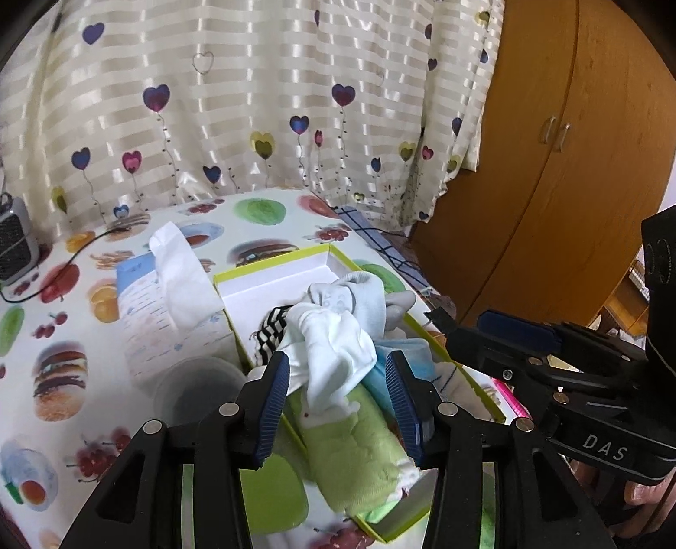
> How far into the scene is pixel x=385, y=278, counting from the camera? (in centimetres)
35.3
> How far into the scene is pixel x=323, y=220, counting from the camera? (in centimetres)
43.7
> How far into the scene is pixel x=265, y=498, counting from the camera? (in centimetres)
9.7
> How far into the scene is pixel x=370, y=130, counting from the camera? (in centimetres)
68.5
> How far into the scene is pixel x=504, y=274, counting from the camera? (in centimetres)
80.8
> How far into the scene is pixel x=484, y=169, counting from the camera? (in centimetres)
77.4
